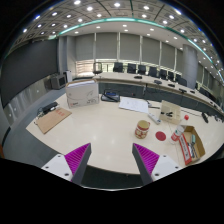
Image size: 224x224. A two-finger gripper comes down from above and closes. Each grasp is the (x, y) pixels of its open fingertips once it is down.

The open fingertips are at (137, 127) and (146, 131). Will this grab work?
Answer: No

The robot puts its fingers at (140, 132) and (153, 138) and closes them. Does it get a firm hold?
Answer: No

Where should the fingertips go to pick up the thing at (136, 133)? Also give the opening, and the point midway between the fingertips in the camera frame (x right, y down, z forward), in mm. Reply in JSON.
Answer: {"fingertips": [[136, 125], [149, 130]], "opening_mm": 90, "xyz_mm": [191, 103, 524]}

